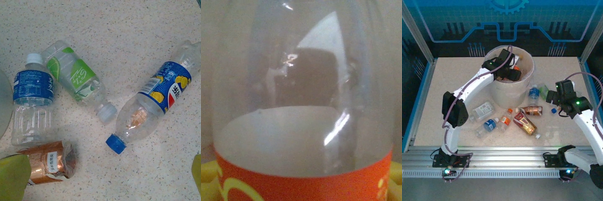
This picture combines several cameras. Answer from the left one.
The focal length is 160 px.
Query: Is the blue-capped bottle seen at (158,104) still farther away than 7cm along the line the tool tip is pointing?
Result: yes
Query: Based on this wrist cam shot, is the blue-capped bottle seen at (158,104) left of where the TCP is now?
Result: no
